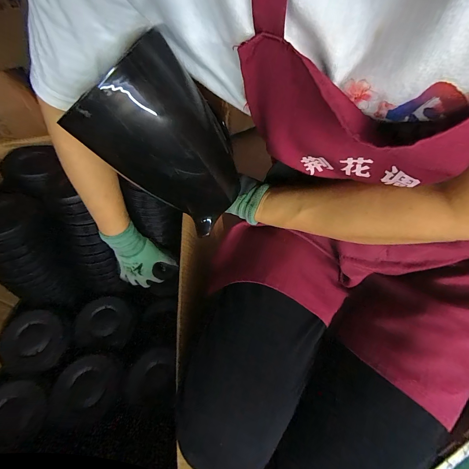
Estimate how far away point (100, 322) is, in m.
0.537
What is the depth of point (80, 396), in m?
0.450
